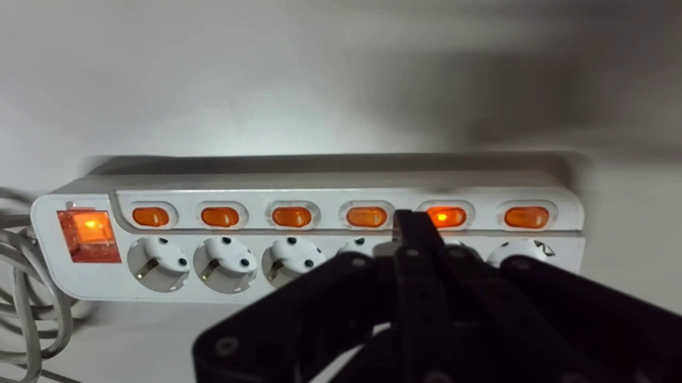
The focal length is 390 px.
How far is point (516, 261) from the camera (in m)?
0.121
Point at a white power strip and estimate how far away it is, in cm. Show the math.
Pixel: (134, 248)
Endpoints: (39, 241), (581, 233)
Span in the image = sqrt((581 - 39)^2 + (241 - 233)^2) = 542 px
True span: about 31.0 cm
Depth = focal length * true span / span in the image = 390 * 31.0 / 542 = 22.3 cm
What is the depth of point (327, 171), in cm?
23.9
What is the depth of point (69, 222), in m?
0.230
